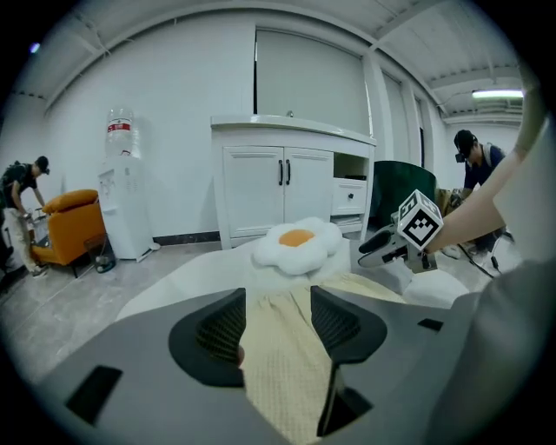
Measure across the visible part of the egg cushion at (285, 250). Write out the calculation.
Actual span ≈ 30.2 cm
Endpoints: (254, 258), (341, 237)
Span in the image = √((341 - 254)² + (258 - 237)²) = 89 px
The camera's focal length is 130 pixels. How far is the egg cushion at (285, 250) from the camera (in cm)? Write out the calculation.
Depth = focal length · actual span / span in the image = 130 · 30.2 / 89 = 44.1 cm
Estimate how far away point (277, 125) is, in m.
0.526
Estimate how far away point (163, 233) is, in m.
0.975
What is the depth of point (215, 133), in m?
0.489
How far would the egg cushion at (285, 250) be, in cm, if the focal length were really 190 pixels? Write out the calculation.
Depth = focal length · actual span / span in the image = 190 · 30.2 / 89 = 64.5 cm
